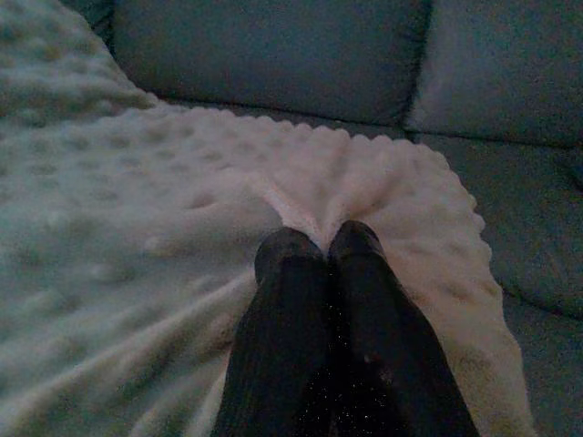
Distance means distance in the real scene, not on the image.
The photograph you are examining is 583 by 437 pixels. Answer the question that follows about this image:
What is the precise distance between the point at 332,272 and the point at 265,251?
0.017 meters

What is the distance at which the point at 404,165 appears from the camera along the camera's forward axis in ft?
0.554

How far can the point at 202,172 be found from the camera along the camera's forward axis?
0.140m

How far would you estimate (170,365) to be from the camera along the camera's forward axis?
82 millimetres

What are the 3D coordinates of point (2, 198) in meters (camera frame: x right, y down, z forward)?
(-0.086, -0.005, 0.110)

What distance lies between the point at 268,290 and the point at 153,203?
2.44 inches

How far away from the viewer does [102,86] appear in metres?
0.186

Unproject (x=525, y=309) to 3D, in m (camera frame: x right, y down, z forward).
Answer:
(0.235, 0.094, 0.371)

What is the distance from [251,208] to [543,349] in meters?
0.358

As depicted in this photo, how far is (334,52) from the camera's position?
1.901ft

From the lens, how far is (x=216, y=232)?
0.104 m

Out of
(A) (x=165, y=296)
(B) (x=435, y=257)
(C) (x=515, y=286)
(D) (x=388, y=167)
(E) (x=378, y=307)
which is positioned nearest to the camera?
(E) (x=378, y=307)

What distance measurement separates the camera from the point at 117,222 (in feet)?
0.332

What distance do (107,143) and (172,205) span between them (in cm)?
6.9

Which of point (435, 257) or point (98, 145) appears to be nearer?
point (435, 257)

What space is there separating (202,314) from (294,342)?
3.8 centimetres

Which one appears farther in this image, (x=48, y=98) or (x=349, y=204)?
(x=48, y=98)

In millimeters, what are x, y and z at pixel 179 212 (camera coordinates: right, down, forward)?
(-33, -1, 107)

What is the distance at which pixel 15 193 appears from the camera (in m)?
0.115

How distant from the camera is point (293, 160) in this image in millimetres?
149

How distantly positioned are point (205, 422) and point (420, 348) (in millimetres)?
47

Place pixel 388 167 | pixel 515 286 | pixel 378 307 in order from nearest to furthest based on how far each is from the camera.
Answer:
1. pixel 378 307
2. pixel 388 167
3. pixel 515 286

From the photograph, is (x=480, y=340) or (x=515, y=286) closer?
(x=480, y=340)
